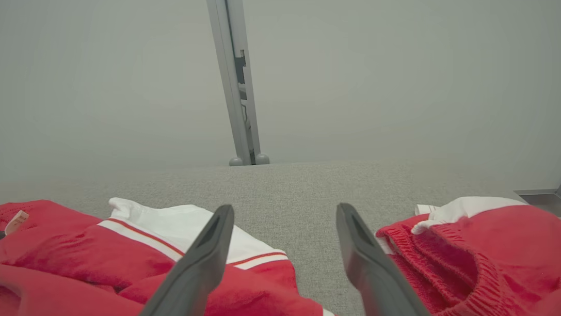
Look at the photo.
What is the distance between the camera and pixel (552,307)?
124 mm
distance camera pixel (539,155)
707 mm
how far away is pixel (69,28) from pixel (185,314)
748 mm
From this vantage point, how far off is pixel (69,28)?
574 mm
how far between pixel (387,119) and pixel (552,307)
592 mm
